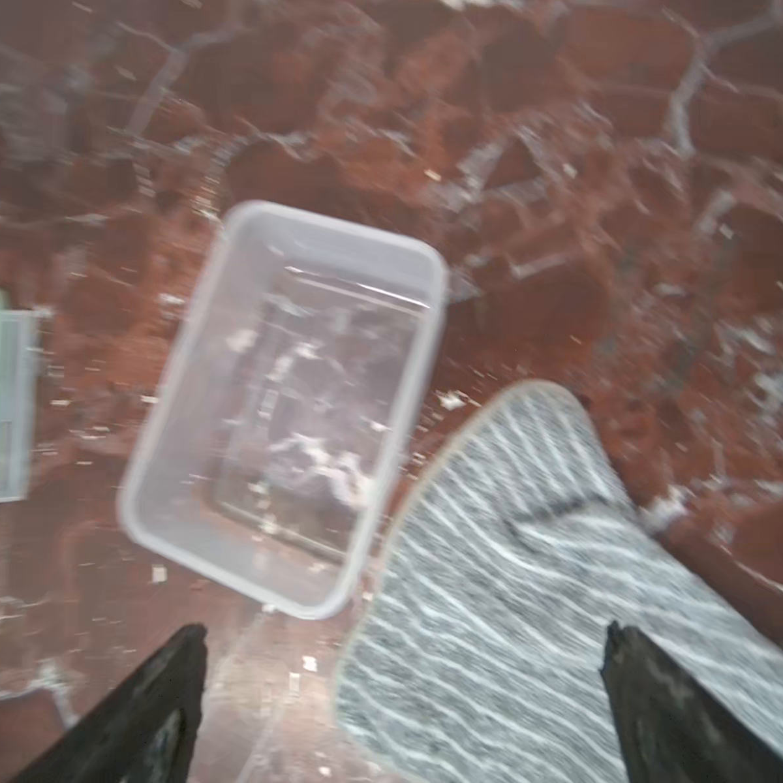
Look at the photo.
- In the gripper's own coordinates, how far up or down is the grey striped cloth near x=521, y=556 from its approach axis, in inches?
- Down 3.9 in
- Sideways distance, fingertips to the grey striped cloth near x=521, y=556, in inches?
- Right 2.5 in
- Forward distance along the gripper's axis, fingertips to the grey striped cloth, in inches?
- 4.8 in
